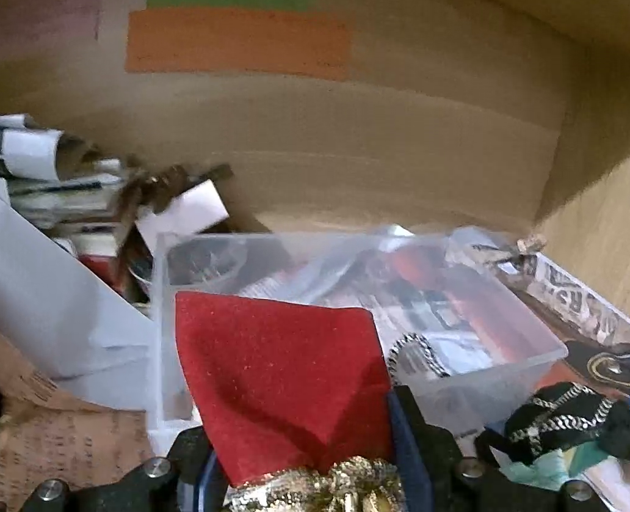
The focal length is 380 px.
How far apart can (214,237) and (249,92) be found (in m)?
0.152

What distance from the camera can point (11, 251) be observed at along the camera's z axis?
0.606ft

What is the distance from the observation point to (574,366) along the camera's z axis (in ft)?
0.981

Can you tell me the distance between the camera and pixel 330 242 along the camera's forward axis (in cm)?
29.5

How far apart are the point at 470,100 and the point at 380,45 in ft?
0.409

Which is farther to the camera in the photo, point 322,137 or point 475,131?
point 475,131

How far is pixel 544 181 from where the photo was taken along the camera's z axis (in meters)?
0.453

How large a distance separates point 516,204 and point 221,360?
0.481 m

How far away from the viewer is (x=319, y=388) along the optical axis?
4.35 inches

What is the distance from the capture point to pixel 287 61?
31.7 cm

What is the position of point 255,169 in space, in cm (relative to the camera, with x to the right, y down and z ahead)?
(-5.8, -8.6, 36.1)

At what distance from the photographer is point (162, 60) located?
0.285 metres

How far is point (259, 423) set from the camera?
9.2 centimetres

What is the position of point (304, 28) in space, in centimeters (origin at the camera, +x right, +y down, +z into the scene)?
(-1.0, -21.3, 30.3)

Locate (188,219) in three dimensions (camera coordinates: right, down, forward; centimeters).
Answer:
(-10.0, -3.1, 28.8)

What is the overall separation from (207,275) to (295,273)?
0.240ft

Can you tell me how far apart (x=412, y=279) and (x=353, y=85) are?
200 mm

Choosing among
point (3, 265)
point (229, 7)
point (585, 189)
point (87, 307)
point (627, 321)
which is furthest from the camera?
point (585, 189)

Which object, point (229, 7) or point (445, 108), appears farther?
point (445, 108)

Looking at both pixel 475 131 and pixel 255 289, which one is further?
pixel 475 131

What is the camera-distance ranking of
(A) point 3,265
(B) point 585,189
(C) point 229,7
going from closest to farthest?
(A) point 3,265 < (C) point 229,7 < (B) point 585,189

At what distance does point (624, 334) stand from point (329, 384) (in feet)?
1.389

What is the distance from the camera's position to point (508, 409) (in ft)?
0.752
